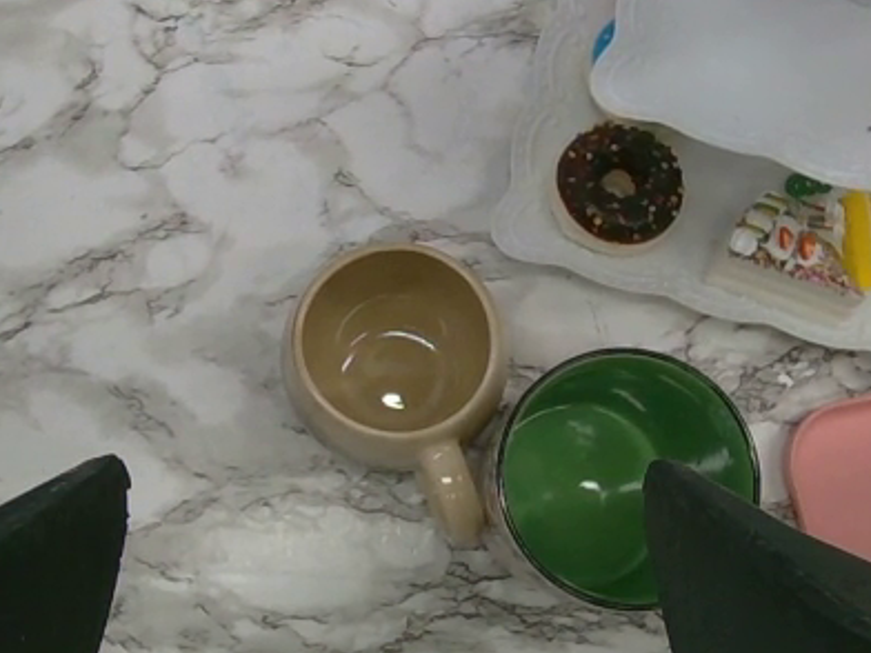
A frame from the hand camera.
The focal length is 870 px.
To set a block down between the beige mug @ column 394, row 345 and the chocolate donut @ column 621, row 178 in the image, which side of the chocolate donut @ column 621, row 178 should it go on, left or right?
left

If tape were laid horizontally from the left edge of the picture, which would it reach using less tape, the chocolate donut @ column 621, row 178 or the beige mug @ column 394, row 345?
the beige mug

